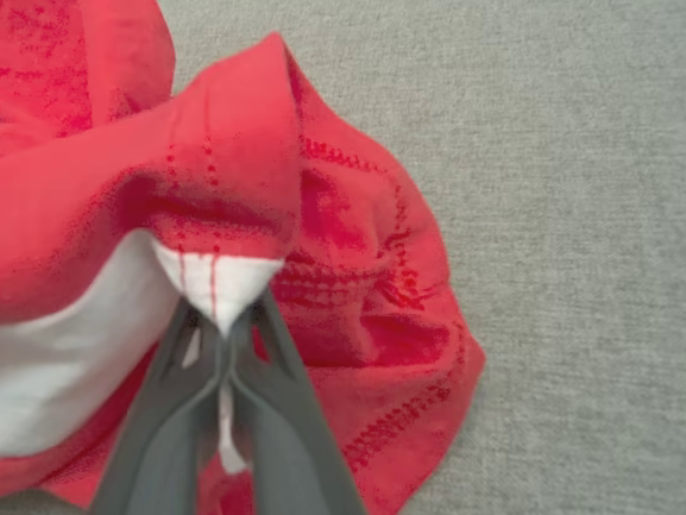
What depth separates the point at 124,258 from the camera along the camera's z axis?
0.09m

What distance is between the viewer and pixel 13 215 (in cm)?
9.2

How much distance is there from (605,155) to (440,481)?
10.7 centimetres

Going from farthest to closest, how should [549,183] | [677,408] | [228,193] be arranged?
[549,183] → [677,408] → [228,193]

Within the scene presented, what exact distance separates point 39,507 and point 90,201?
93 mm

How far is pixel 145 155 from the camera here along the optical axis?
86 mm

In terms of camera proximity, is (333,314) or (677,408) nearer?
(333,314)

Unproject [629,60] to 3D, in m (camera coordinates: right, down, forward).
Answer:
(0.092, -0.065, 0.215)

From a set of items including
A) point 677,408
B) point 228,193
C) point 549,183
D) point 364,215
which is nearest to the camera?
point 228,193

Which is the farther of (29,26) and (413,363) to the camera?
(29,26)

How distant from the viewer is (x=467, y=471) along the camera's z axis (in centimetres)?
13.4

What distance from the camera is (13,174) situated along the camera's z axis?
102 millimetres

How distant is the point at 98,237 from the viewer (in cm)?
8.9

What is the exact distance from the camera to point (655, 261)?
162 millimetres

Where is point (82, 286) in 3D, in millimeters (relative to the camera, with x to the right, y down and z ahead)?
(-44, 5, 94)

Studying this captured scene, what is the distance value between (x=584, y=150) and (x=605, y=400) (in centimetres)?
7.9

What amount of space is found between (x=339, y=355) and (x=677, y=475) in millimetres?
71

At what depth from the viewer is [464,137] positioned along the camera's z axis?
19.7 cm

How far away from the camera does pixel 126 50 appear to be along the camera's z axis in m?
0.14

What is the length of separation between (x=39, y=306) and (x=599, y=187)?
15.0cm

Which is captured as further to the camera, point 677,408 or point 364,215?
point 677,408

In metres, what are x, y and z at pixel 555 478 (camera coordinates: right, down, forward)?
(0.042, 0.045, 0.132)

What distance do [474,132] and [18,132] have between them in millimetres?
137
